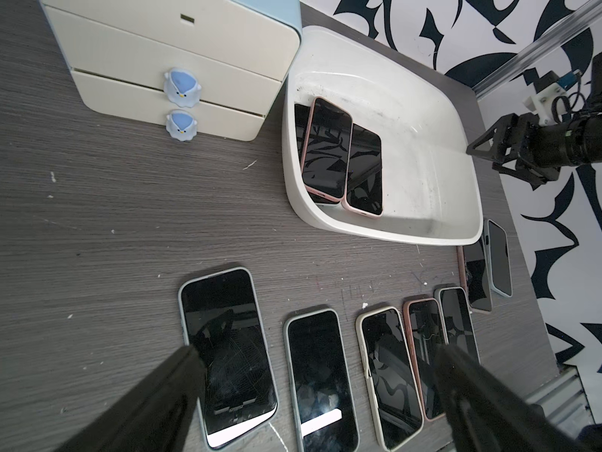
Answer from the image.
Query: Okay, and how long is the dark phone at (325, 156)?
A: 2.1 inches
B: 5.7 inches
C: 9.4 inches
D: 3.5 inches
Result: B: 5.7 inches
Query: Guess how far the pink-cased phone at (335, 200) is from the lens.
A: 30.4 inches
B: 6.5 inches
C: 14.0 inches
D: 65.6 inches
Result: C: 14.0 inches
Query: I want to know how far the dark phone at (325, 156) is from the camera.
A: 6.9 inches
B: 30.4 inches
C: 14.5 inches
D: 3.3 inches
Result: C: 14.5 inches
